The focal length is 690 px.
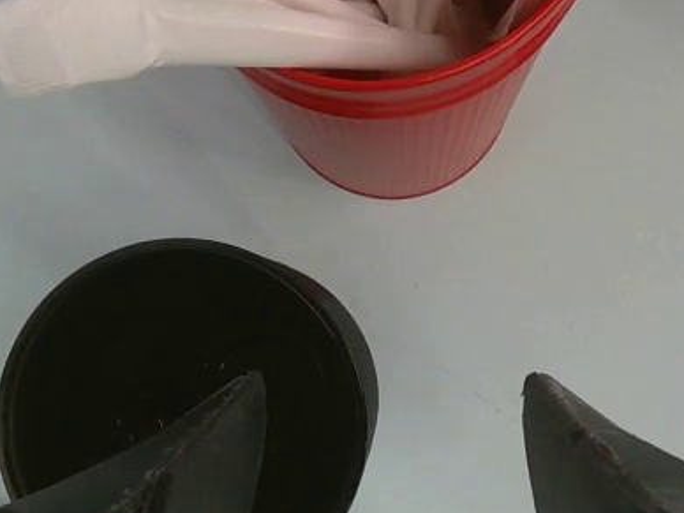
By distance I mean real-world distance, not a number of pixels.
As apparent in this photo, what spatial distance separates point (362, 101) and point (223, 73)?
0.166 m

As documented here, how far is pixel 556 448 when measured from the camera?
11.5 centimetres

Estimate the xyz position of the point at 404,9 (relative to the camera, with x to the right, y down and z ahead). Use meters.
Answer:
(0.020, -0.078, 0.224)

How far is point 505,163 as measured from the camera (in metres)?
0.305

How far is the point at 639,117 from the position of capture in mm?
301

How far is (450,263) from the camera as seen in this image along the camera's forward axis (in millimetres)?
304

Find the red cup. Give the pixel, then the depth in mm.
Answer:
(411, 113), 176 mm

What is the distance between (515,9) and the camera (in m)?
0.175

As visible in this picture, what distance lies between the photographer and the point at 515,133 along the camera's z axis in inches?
12.01

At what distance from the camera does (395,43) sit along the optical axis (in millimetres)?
191

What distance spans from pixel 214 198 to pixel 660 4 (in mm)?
216

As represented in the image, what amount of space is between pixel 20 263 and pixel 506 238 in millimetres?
218

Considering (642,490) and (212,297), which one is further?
(212,297)

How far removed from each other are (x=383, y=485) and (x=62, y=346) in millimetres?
167

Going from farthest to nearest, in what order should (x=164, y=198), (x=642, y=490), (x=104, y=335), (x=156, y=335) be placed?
(x=164, y=198), (x=156, y=335), (x=104, y=335), (x=642, y=490)

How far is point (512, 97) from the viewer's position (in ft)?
0.767

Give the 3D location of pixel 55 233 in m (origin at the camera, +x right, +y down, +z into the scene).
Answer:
(-0.127, -0.010, 0.320)

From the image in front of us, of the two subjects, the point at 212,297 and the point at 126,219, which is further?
the point at 126,219
